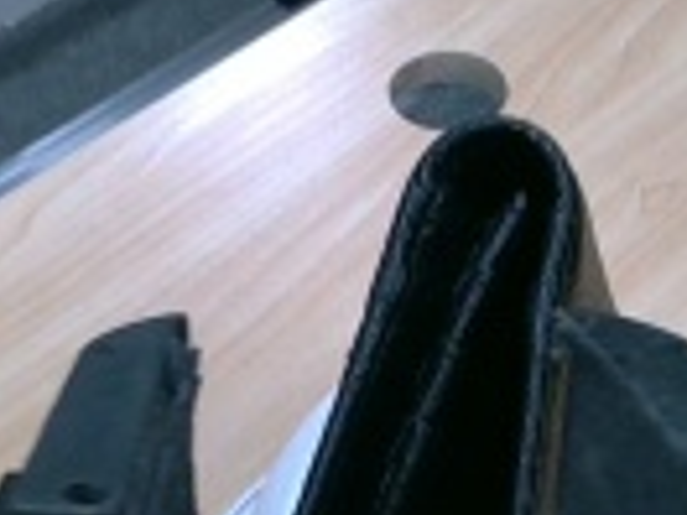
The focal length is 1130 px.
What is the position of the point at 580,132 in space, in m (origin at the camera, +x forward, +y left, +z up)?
(0.464, -0.093, 0.049)

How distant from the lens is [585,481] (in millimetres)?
98

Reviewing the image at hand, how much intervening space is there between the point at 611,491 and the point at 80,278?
0.354 m

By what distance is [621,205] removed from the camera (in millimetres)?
438

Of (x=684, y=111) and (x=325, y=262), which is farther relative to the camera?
(x=684, y=111)

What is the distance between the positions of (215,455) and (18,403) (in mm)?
75

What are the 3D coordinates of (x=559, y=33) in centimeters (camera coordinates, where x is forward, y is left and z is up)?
(50.4, -9.2, 9.6)

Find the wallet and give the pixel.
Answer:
(439, 501)

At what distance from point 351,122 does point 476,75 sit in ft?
0.191

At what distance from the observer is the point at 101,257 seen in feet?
1.411

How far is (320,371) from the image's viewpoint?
0.392m

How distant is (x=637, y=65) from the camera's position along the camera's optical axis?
0.489 metres

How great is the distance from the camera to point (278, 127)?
473 mm

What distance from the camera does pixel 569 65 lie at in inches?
19.31

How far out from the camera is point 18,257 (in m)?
0.432

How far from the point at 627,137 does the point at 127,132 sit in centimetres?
20.3
